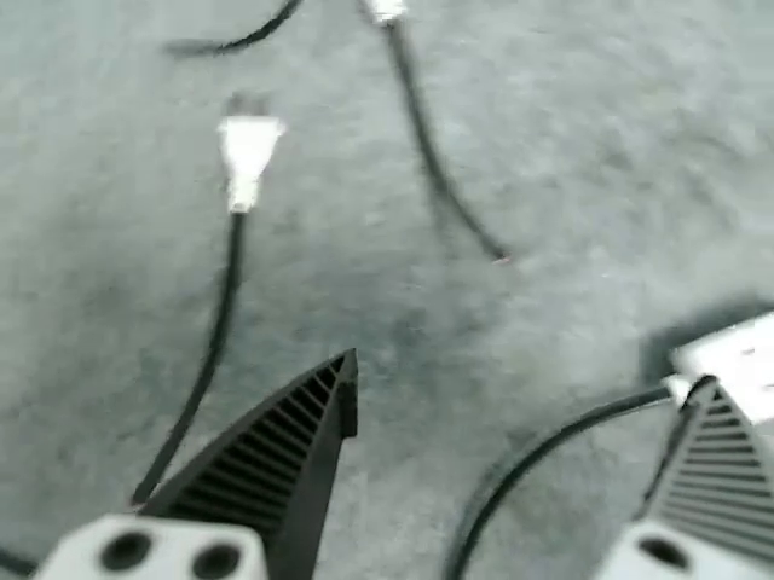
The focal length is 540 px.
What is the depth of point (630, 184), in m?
0.212
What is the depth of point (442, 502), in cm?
20.4
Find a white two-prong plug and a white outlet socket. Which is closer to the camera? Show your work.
White two-prong plug: at (247, 151), depth ≈ 24.3 cm
White outlet socket: at (737, 358), depth ≈ 18.0 cm
Comparison: 18.0 < 24.3
Closer to the camera: white outlet socket
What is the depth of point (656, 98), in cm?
21.6
